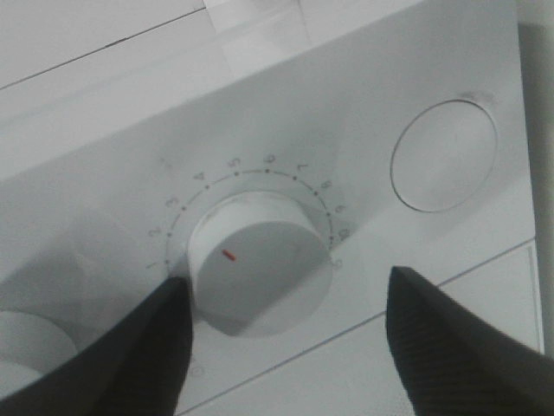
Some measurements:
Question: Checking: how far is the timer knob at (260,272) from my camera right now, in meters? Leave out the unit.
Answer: 0.107

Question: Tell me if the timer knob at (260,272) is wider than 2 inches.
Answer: No

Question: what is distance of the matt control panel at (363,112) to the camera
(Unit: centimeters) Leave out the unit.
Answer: 11.6

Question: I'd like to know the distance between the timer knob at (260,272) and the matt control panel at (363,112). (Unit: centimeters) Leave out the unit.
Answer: 5.0

